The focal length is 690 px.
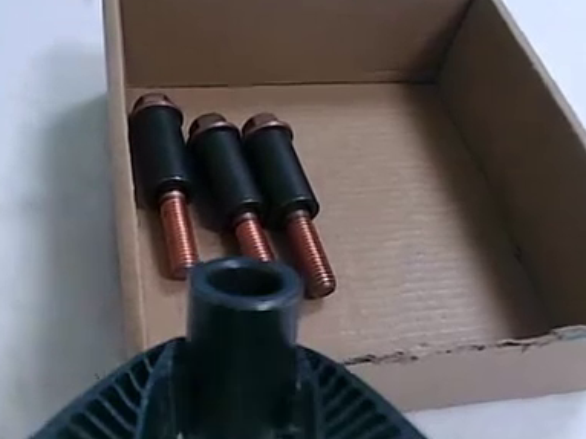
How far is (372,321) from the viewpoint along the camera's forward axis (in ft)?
0.777

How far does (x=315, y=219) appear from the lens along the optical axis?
0.261 m

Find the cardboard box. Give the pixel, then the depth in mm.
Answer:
(299, 32), 285 mm

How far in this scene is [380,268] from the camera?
252 millimetres

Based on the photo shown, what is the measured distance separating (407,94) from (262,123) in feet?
0.269

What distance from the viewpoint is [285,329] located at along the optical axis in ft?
0.387

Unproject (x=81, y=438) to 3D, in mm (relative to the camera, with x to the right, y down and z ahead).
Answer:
(-31, 32, 98)

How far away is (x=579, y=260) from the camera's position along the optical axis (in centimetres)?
23.8

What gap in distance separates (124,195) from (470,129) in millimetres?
158

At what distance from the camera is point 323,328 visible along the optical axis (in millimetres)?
231

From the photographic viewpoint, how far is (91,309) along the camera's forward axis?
0.720 ft

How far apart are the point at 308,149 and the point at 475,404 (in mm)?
120

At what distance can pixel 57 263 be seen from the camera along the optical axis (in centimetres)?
22.8

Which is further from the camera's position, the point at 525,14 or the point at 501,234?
the point at 525,14

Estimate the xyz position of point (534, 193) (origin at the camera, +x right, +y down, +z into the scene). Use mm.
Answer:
(89, -9, 259)

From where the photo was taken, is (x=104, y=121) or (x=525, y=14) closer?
(x=104, y=121)

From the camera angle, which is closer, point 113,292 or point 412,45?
point 113,292

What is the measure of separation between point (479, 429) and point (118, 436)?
14.6 centimetres

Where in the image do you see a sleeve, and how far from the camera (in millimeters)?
[242, 341], 115 millimeters
